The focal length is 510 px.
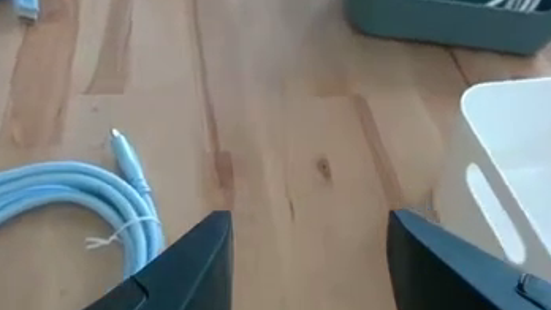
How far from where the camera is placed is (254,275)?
29.2 centimetres

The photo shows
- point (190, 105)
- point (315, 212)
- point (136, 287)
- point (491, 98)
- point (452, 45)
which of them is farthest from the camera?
point (452, 45)

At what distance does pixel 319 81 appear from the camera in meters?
0.407

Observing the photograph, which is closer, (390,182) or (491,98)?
(491,98)

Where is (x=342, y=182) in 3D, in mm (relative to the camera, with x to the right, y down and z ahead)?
(44, 18, 342)

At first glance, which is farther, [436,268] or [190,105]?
[190,105]

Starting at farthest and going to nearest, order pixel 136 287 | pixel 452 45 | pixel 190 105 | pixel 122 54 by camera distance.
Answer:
pixel 452 45, pixel 122 54, pixel 190 105, pixel 136 287

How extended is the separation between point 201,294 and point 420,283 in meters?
0.043

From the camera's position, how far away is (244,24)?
449mm

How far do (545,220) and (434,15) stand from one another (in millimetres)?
185

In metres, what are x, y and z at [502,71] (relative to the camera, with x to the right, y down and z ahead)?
(0.191, -0.070, 0.433)

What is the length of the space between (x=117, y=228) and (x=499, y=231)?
0.207 metres

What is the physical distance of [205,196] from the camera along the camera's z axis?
1.068 ft

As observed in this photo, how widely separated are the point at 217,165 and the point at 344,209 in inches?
3.46

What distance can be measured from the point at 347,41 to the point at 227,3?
4.56 inches

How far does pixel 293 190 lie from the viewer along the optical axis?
0.334 m

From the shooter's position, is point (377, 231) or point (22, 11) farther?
point (22, 11)

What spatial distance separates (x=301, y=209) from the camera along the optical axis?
32.5cm

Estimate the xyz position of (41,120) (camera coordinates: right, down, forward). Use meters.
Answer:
(-0.162, -0.024, 0.357)

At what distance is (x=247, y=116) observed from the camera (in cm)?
37.6

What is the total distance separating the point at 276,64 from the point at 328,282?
0.634ft

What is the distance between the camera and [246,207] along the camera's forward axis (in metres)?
0.322

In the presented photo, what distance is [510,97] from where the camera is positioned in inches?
11.83
